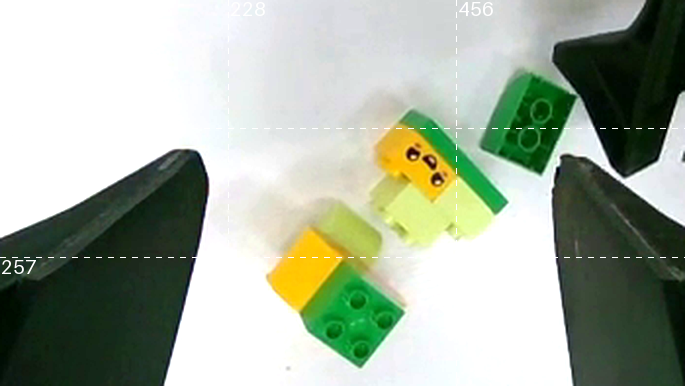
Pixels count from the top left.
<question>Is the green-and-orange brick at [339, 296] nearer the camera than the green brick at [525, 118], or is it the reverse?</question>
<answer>the green-and-orange brick</answer>
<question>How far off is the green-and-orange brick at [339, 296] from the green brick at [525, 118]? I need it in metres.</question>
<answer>0.14 m</answer>
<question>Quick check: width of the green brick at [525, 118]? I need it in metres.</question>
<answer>0.04 m</answer>
